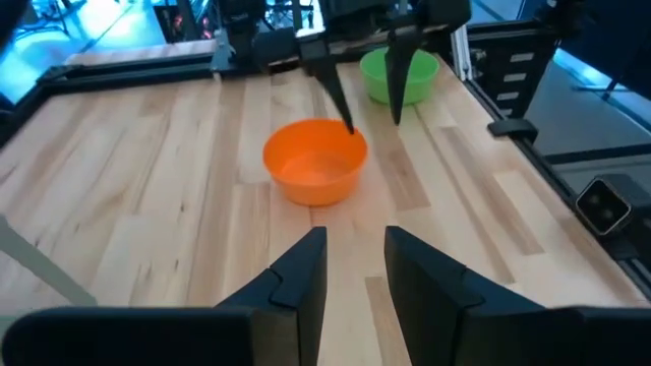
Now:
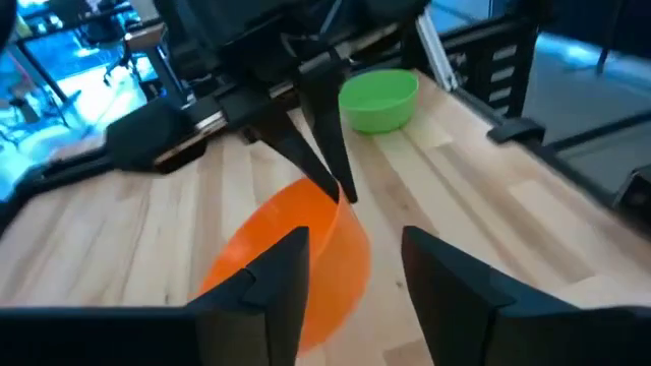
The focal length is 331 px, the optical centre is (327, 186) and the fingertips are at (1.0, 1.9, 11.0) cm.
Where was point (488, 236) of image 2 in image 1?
[468, 210]
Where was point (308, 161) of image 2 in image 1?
[344, 106]
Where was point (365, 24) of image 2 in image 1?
[425, 20]
